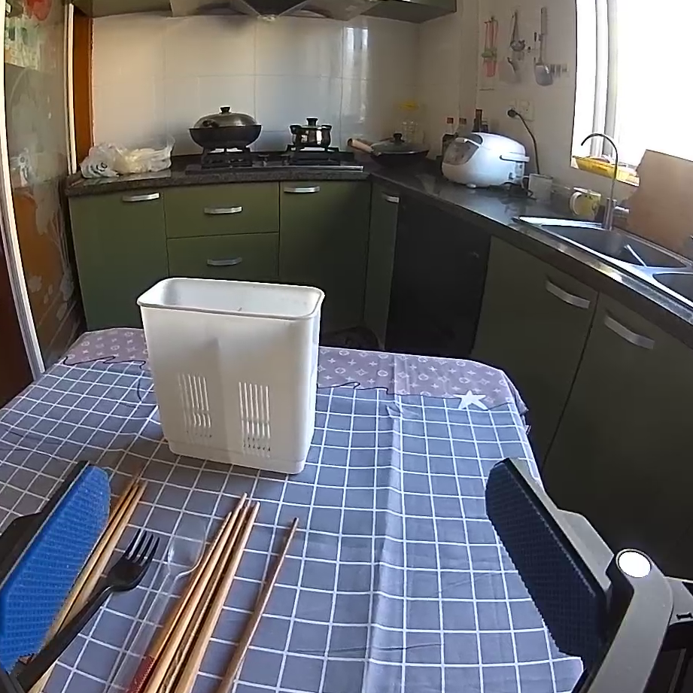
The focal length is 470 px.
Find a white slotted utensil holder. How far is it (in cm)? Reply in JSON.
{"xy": [236, 374], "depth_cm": 36.3}
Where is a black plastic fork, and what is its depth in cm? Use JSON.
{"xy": [116, 584], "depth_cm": 28.8}
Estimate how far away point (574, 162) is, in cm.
134.3
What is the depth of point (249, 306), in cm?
39.5
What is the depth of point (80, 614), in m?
0.258
